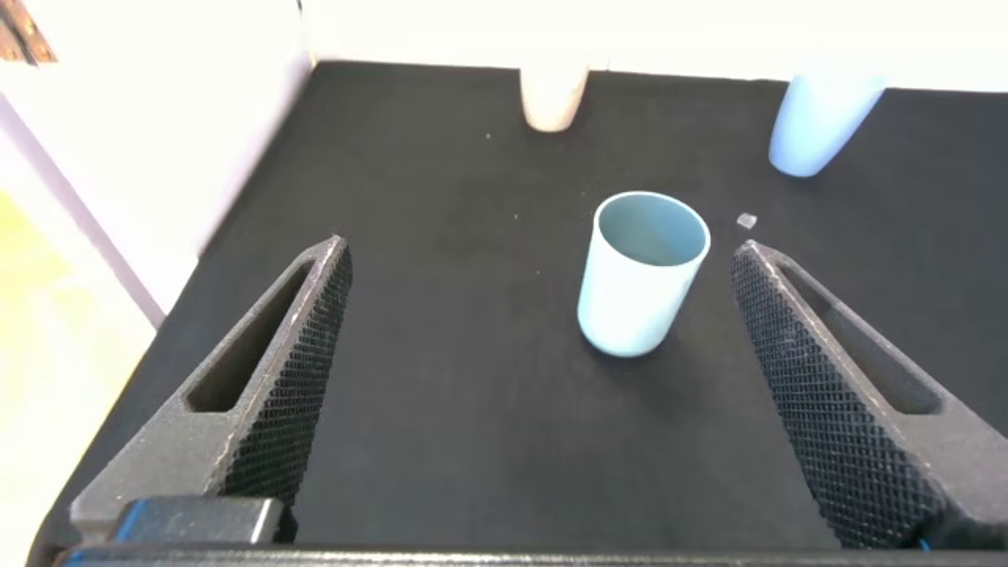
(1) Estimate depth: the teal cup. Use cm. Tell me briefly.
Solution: Somewhere near 29.4 cm.
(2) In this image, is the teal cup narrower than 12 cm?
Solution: Yep
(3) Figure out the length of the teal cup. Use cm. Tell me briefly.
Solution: 11.2 cm.
